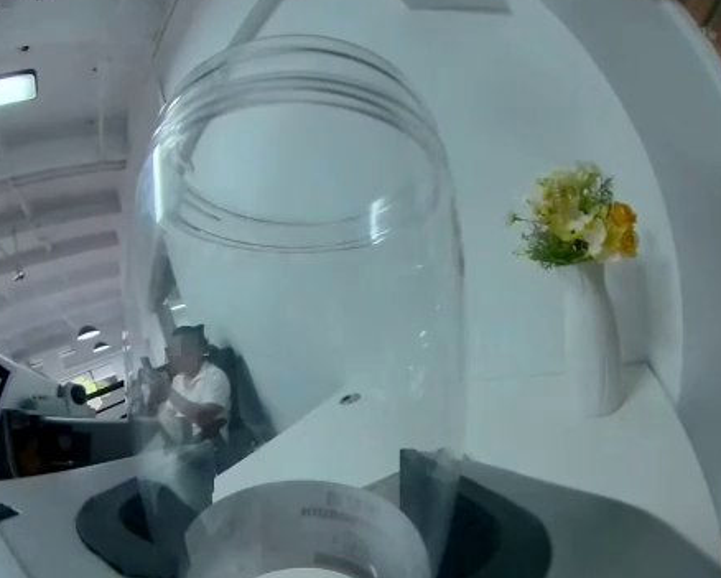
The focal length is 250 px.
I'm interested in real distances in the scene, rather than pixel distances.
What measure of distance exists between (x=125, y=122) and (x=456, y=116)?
116.07 inches

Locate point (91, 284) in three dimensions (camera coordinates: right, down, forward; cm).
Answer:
(-418.0, -22.1, 254.6)

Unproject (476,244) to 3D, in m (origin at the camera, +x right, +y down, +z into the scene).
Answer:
(0.235, -0.091, 0.501)

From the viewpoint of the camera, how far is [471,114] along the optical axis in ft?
1.46

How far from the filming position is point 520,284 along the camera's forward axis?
46.3 centimetres

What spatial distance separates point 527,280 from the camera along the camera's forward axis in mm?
454

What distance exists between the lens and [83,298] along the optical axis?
2518 mm

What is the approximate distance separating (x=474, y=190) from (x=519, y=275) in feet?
0.60

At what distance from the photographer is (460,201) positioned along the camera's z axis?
0.50 m

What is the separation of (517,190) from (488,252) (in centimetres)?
13.0

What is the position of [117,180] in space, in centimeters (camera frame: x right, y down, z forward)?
(-288.0, -148.0, 208.6)

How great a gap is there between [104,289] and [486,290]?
16.045ft

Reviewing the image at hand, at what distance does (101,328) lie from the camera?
269.6 cm

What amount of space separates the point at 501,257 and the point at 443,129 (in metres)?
0.28

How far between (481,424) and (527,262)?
31.3 centimetres

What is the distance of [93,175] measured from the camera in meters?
1.67

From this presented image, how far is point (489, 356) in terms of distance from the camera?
52.0cm

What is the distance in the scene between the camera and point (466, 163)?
47.8 centimetres
